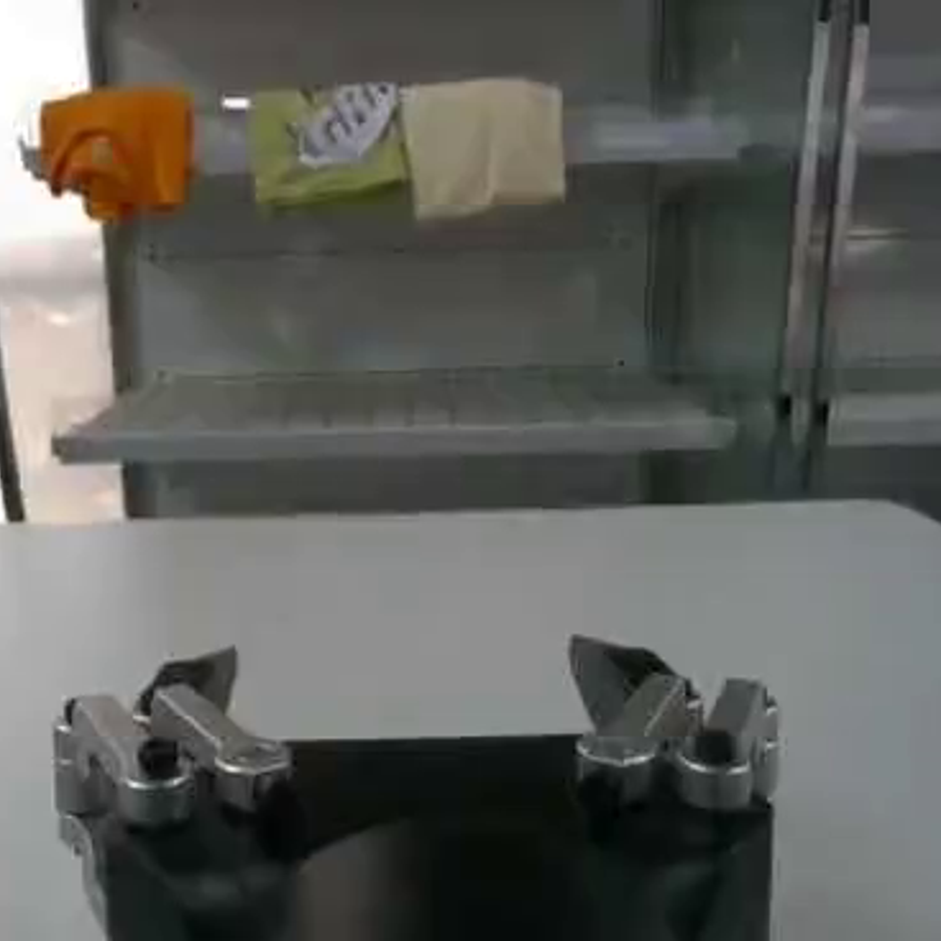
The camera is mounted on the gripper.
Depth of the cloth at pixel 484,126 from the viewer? About 1009 mm from the camera.
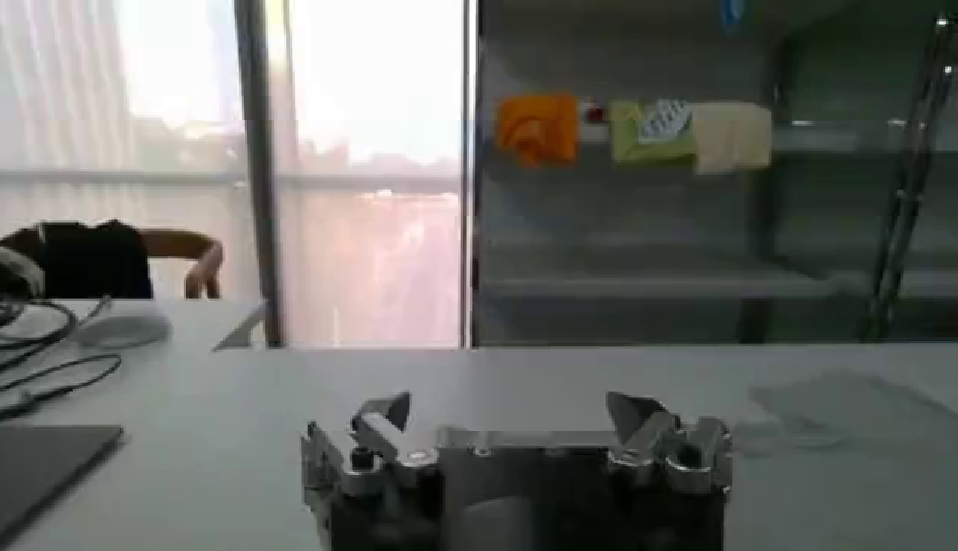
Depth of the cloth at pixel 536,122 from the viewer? About 1072 mm from the camera.
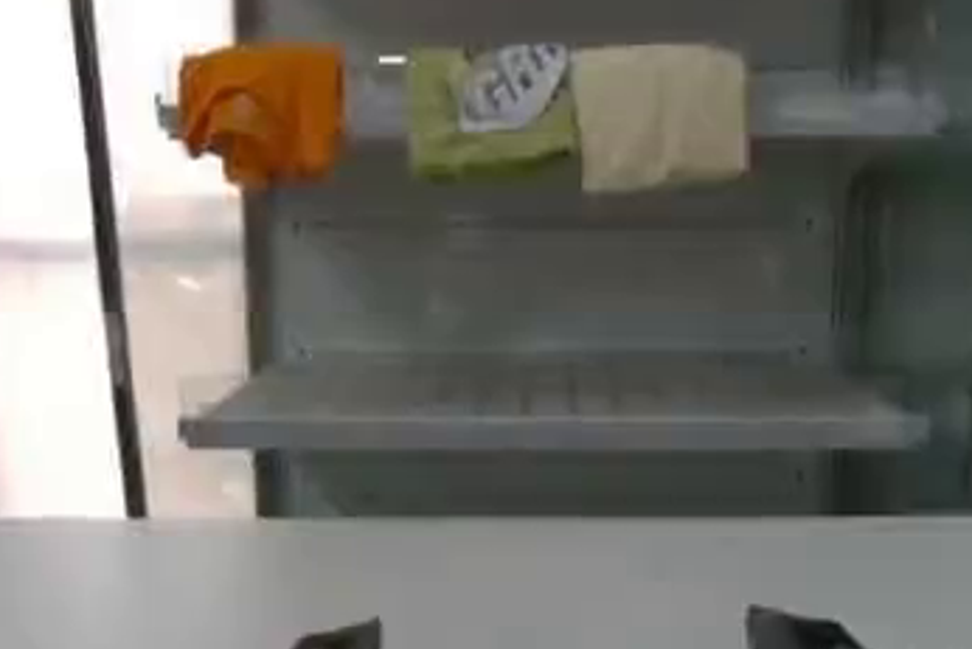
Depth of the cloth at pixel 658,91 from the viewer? About 1023 mm from the camera.
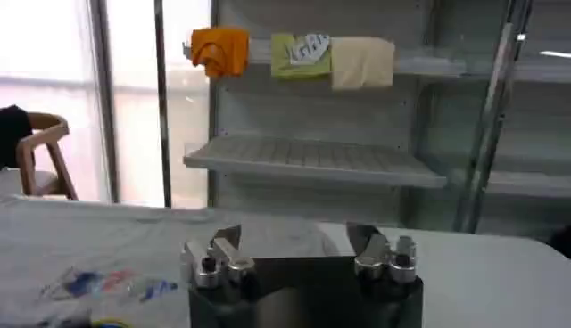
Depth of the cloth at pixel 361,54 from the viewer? About 900 mm from the camera.
